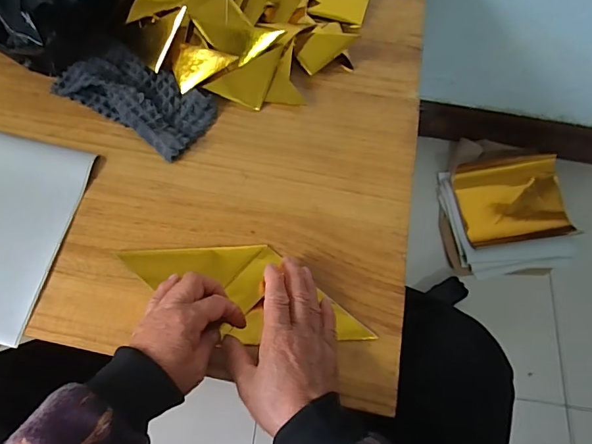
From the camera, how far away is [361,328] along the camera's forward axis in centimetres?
40.2

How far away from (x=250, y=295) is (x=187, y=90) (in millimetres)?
248

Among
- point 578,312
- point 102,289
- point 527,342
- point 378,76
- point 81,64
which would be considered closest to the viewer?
point 102,289

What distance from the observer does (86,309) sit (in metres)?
0.38

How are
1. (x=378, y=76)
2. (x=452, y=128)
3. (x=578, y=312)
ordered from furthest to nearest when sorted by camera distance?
(x=578, y=312), (x=452, y=128), (x=378, y=76)

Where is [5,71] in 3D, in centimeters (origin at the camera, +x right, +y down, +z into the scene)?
(-35.0, -18.1, 47.6)

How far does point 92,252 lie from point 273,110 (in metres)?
0.26

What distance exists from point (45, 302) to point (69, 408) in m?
0.15

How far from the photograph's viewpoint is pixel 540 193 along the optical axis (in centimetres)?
102.0

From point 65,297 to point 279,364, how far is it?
0.22 meters

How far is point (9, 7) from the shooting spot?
38.5 cm

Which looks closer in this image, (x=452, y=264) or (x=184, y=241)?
(x=184, y=241)

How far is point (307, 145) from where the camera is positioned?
48.4cm

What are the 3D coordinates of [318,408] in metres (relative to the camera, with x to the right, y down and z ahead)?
(0.016, 0.143, 0.317)

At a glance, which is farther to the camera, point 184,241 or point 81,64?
point 81,64

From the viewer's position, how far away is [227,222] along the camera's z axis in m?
0.43

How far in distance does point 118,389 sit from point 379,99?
0.42 metres

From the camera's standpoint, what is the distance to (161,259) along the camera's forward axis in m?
0.40

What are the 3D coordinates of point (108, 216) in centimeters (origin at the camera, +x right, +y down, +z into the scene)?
(-19.6, -0.5, 41.9)

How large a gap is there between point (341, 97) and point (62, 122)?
32.8cm

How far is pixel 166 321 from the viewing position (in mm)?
329

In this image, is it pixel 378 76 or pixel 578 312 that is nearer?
pixel 378 76

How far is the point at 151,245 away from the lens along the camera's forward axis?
1.348 ft
